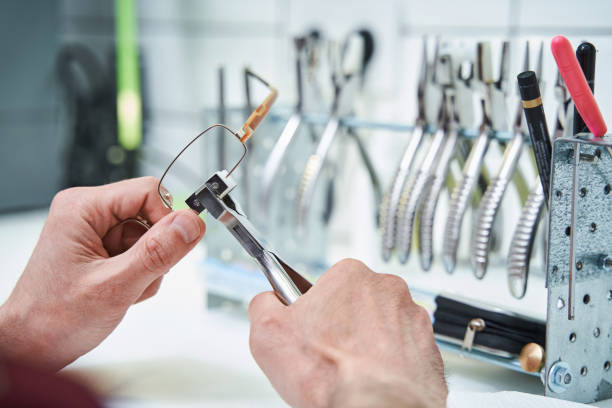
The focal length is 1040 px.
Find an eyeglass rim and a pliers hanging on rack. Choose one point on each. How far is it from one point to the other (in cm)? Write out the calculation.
Eyeglass rim: pixel (187, 146), depth: about 55.7 cm
Pliers hanging on rack: pixel (499, 182), depth: about 57.2 cm
Difference across the image: about 17.2 cm
Depth difference = 57.2 - 55.7 = 1.5 cm
Distance = sqrt(difference across the image^2 + depth difference^2) = sqrt(17.2^2 + 1.5^2) = 17.3 cm
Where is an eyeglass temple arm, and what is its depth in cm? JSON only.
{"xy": [257, 116], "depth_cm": 55.9}
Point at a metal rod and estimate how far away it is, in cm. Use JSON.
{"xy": [573, 238], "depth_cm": 51.6}
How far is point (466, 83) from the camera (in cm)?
60.8
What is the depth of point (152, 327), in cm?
67.2
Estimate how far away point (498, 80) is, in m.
0.59
